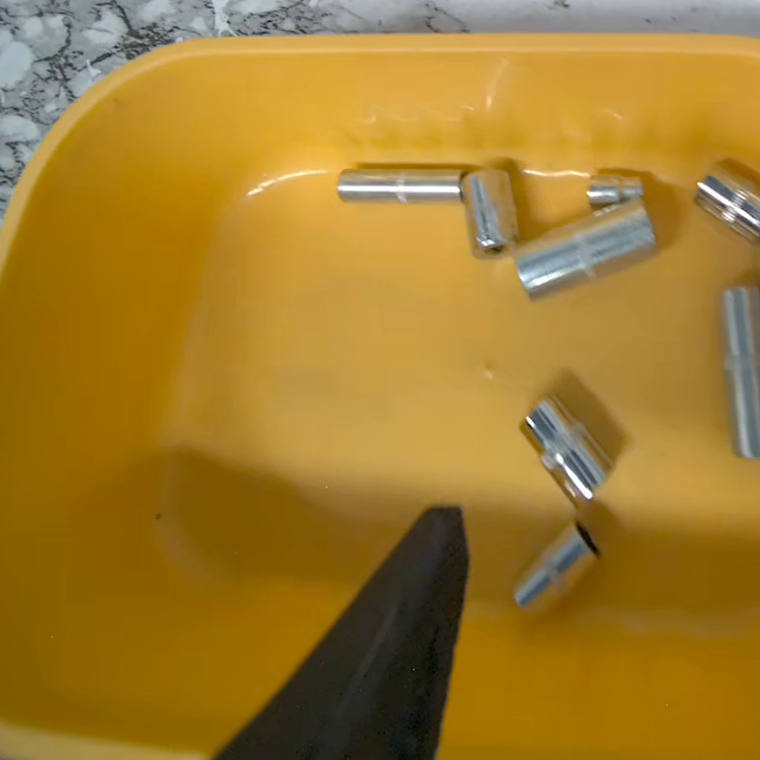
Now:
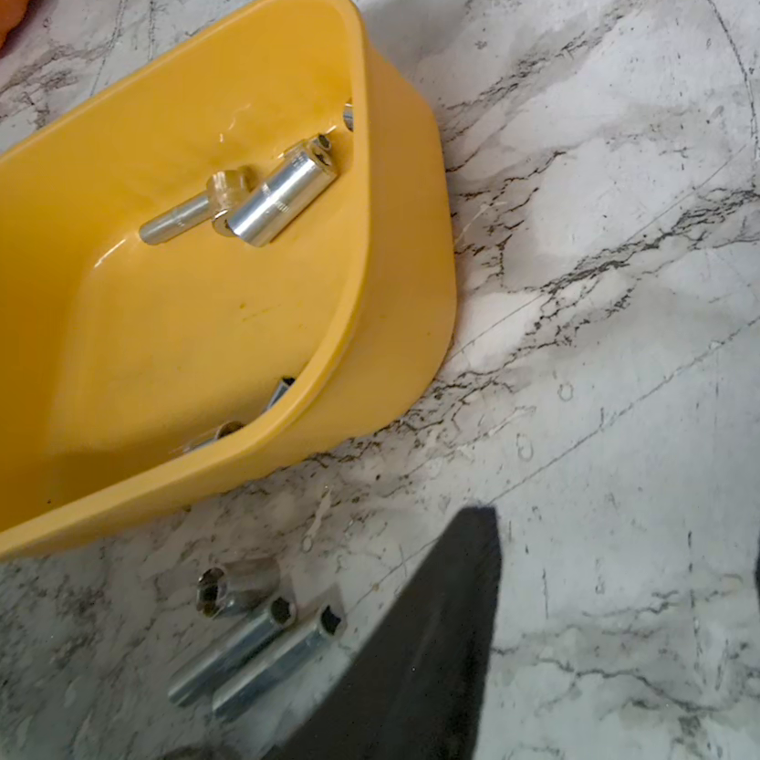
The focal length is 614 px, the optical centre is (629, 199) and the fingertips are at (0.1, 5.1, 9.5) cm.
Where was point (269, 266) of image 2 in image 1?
[535, 325]
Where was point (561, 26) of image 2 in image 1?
out of view
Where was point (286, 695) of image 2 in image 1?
out of view
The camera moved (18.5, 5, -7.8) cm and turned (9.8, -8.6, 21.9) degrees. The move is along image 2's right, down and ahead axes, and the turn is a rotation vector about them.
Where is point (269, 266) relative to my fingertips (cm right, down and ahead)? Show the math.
In image 1: (535, 325)
Lens distortion: small
Corrected for the turn = (535, 325) rotated by (-9.8, 8.6, -21.9) degrees = (700, 446)
Parallax in x = 700 - 269 = 431 px
Pixels from centre = 700 - 629 = 71 px
Depth = (focal length * move right - pixels from centre * move ahead) / parallax = (614 * 18.5 - 71 * (-7.8)) / 431 = (11359 - (-553.8)) / 431 = 11912.8 / 431 = 27.6 cm
Right of the camera: about -16.2 cm
Down from the camera: about 2.8 cm
Offset = (right, down, depth) - fingertips = (-16.2, 2.8, 27.6) - (0.1, 5.1, 9.5) = (-16.3, -2.3, 18.1) cm
If I closed now, would that point be between the fingertips? no
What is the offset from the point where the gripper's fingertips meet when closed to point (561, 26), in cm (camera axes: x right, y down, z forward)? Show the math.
In image 1: out of view, so can't triangulate
Estimated depth: about 27.0 cm
Right of the camera: about -3.0 cm
Down from the camera: about -7.1 cm
Offset = (right, down, depth) - fingertips = (-3.0, -7.1, 27.0) - (0.1, 5.1, 9.5) = (-3.1, -12.2, 17.5) cm
If I closed now, would that point be between the fingertips? no
